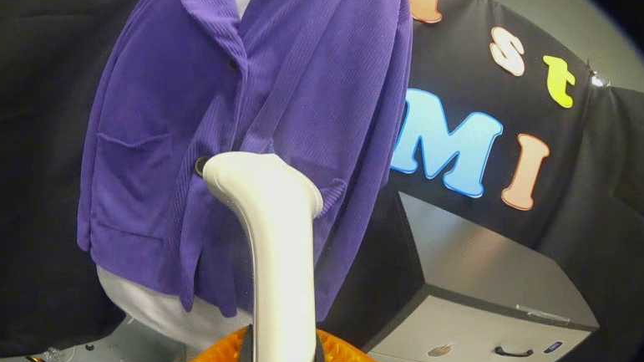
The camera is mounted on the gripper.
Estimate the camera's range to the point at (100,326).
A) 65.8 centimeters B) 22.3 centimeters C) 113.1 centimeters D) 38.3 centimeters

A

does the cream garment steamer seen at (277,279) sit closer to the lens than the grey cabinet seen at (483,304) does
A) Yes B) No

A

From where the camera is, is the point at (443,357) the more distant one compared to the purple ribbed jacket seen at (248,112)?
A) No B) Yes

B

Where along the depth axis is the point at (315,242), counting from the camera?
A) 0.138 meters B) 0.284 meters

B

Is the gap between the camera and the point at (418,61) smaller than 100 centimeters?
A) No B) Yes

B

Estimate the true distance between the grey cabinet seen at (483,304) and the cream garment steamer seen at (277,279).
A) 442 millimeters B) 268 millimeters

B

